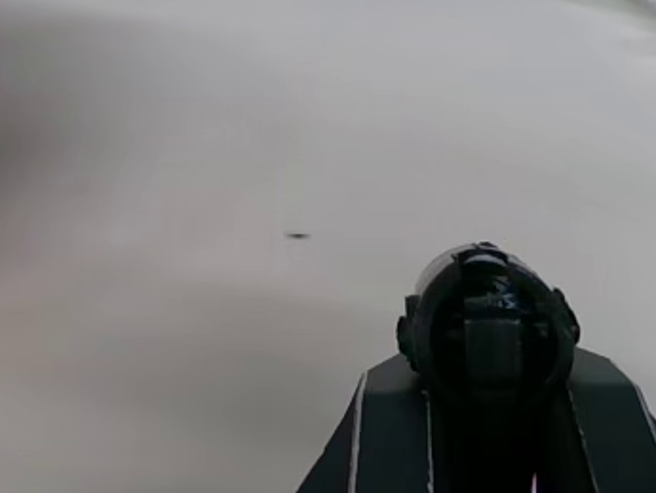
i need the depth for point (443, 453)
(a) 19 centimeters
(b) 11 centimeters
(c) 31 centimeters
(d) 7 centimeters
(d) 7 centimeters
From where this photo was taken, how far away is point (459, 271)?
(a) 8 centimeters
(b) 17 centimeters
(c) 6 centimeters
(d) 12 centimeters
(a) 8 centimeters
How far is the small black fitting seen at (489, 309) from me, looking through this camera?
(a) 3 centimeters
(b) 12 centimeters
(c) 5 centimeters
(d) 8 centimeters
(d) 8 centimeters
How far is point (413, 438) from me, looking through this camera?
(a) 2 centimeters
(b) 14 centimeters
(c) 4 centimeters
(d) 7 centimeters
(d) 7 centimeters
